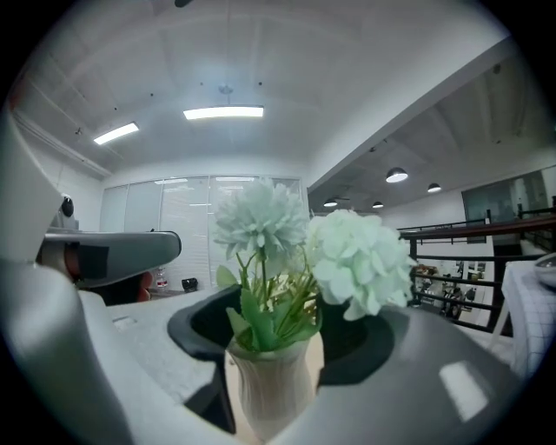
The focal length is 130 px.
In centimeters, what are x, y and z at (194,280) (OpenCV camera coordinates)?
(-178.2, 121.3, 232.1)

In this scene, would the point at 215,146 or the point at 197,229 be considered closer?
the point at 197,229

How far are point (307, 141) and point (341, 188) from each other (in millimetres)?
3991

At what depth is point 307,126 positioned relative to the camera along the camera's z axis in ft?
8.928

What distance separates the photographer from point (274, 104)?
2.162 meters

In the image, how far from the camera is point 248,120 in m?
2.442

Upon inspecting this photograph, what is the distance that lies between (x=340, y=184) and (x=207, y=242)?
19.947 ft

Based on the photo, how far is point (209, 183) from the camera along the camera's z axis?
8.578ft

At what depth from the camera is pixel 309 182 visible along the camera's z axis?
3028mm

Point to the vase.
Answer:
[274, 382]

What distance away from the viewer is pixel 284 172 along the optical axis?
305.8 cm

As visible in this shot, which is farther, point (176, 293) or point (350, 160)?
point (176, 293)

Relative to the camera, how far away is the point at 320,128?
237.3 centimetres

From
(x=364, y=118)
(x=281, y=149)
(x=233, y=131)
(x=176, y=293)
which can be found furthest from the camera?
(x=281, y=149)

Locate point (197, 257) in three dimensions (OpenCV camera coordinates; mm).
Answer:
(-1700, 737, 2413)

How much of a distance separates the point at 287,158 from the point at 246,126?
4.144 feet

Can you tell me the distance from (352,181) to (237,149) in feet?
17.349

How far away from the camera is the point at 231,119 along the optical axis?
233.6cm
